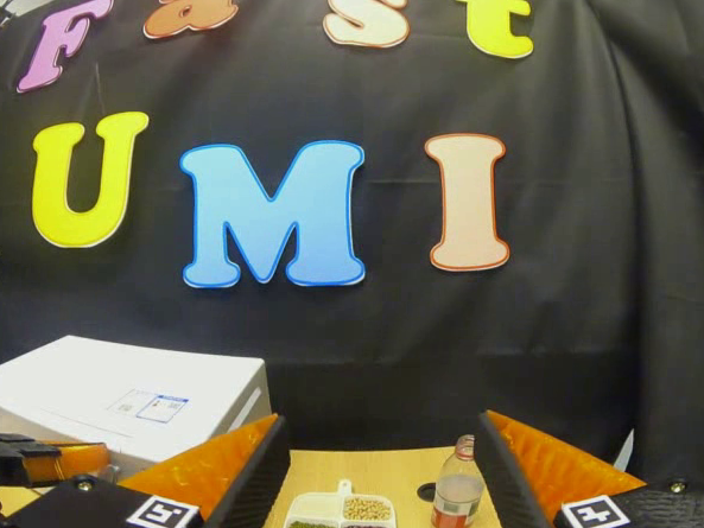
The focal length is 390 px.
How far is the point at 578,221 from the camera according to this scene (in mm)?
593

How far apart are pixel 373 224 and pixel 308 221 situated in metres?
0.11

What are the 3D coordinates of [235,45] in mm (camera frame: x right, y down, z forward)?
(-234, -472, 588)

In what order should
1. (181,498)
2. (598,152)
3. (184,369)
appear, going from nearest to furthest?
(181,498)
(184,369)
(598,152)

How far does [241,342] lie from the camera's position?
62.9 centimetres

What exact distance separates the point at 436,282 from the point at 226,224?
0.38 m

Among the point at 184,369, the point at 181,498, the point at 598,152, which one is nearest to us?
the point at 181,498

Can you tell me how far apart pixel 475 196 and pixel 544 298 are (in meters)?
0.24

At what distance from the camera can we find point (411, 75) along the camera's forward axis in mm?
611

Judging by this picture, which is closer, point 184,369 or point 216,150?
point 184,369

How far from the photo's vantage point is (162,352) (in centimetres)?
49.4

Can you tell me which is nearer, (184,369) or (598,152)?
(184,369)

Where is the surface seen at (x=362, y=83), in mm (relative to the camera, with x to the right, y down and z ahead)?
(13, -369, 610)

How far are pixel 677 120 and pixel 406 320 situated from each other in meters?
0.62

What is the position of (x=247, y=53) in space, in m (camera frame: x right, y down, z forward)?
(-0.207, -0.447, 0.592)

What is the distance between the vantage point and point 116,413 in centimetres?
30.8

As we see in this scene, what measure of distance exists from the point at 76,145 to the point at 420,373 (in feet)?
2.74

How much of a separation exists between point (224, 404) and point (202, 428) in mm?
57

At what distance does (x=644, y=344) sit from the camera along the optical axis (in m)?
0.48

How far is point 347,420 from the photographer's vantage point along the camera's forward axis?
63.9 centimetres

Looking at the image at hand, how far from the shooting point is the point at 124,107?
0.58m

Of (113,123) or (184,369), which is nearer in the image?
(184,369)

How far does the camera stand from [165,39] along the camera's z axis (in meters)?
0.57
